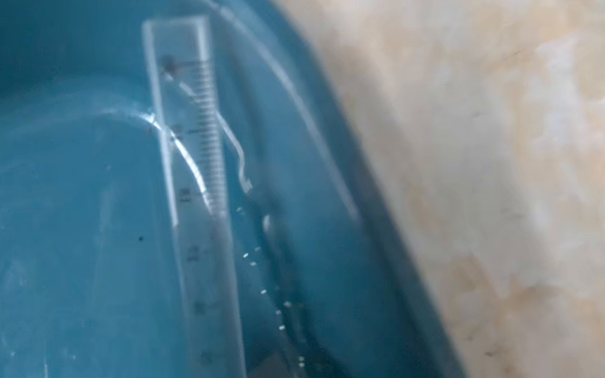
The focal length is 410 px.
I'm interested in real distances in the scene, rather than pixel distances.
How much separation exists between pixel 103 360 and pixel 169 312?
0.075 ft

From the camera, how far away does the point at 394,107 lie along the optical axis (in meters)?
0.160

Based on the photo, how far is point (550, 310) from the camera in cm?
18.6

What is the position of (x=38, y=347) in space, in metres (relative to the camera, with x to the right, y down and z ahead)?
(-0.074, 0.042, 0.103)

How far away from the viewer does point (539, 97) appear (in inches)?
7.43

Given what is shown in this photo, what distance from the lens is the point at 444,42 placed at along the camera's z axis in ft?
0.558

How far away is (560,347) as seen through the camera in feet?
0.615

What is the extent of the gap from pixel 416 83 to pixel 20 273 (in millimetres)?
147

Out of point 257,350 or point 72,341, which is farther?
point 257,350

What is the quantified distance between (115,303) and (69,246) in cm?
2.0

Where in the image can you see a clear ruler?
(202, 211)

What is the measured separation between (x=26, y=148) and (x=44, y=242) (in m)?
0.025

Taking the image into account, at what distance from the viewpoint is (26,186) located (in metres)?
0.101

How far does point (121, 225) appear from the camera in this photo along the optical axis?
0.369ft

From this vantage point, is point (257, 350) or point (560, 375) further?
point (560, 375)

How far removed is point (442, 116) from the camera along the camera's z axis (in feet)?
0.552

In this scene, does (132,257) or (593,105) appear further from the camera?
(593,105)

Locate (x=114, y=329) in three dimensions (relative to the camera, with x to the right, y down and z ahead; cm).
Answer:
(-5.5, 3.9, 11.2)
